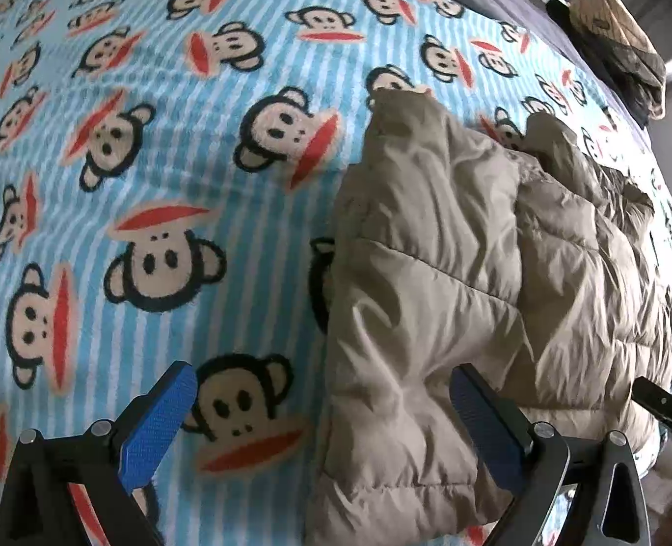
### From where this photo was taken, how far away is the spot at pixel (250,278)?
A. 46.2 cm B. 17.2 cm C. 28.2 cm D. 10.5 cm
B. 17.2 cm

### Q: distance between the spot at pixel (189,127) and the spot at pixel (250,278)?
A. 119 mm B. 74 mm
A. 119 mm

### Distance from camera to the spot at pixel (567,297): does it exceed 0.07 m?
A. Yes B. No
A. Yes

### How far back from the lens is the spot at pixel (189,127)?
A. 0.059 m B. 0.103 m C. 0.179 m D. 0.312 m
C. 0.179 m

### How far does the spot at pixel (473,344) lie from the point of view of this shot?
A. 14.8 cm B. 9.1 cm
A. 14.8 cm

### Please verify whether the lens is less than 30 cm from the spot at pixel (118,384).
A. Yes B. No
A. Yes

